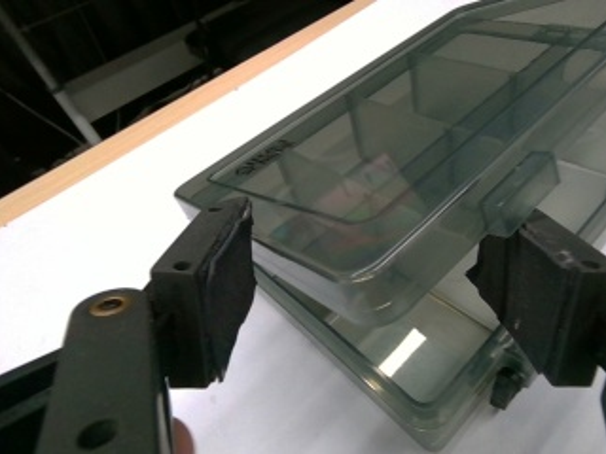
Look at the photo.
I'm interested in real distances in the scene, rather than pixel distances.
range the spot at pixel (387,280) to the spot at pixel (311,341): 0.088 m
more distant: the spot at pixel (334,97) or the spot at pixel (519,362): the spot at pixel (334,97)
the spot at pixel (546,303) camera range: 0.075 m
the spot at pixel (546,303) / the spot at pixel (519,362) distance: 0.035 m
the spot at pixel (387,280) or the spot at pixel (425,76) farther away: the spot at pixel (425,76)
